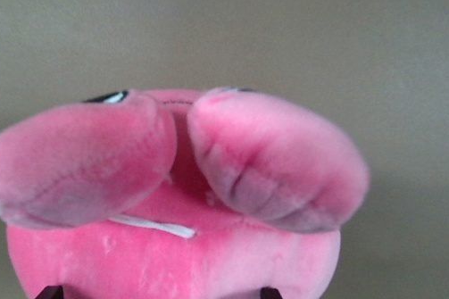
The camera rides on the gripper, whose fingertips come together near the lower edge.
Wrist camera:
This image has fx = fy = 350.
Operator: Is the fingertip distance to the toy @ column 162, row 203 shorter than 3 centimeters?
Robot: No.
